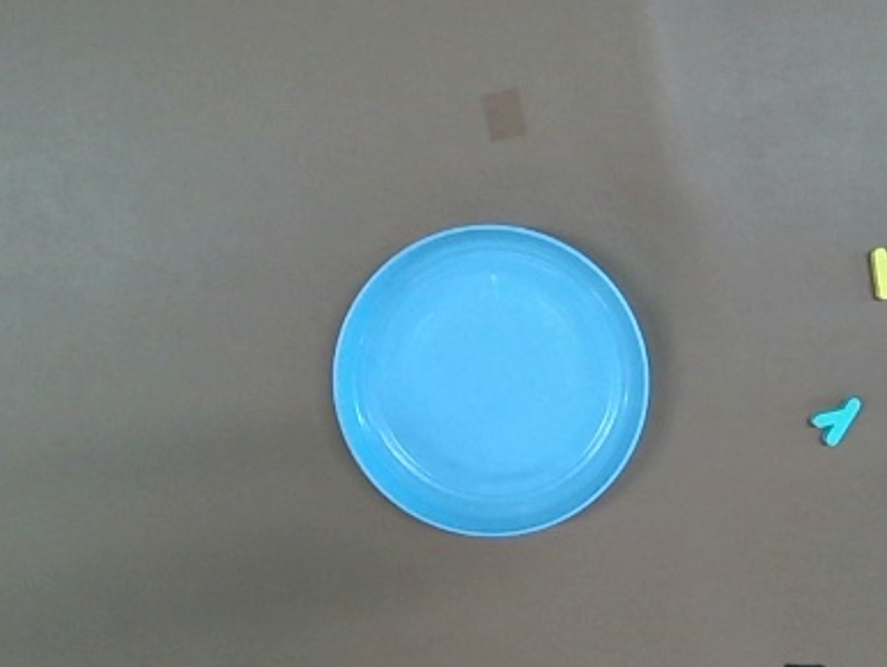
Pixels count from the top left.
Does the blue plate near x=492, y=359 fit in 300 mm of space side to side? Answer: Yep
